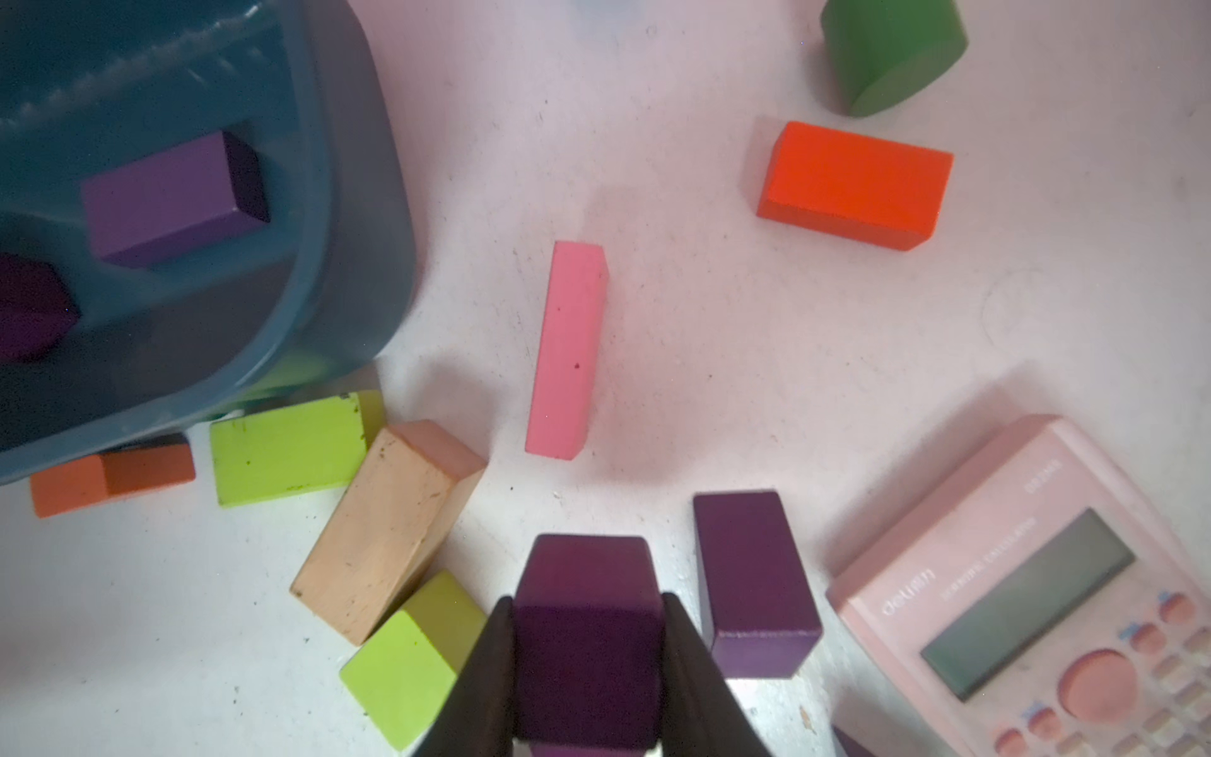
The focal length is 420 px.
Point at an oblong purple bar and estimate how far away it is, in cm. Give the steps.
Pixel: (754, 575)
Opposite edges: (700, 590), (807, 579)
Apparent size = √((807 - 700)² + (590 - 579)²) = 108 px
True size ≈ 3.2 cm
Distance = focal length · true size / apparent size = 420 · 3.2 / 108 = 12.4 cm
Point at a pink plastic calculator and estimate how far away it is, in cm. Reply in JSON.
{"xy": [1021, 590], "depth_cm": 12.3}
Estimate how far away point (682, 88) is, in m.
0.152
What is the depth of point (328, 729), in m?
0.166
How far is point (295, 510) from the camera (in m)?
0.170
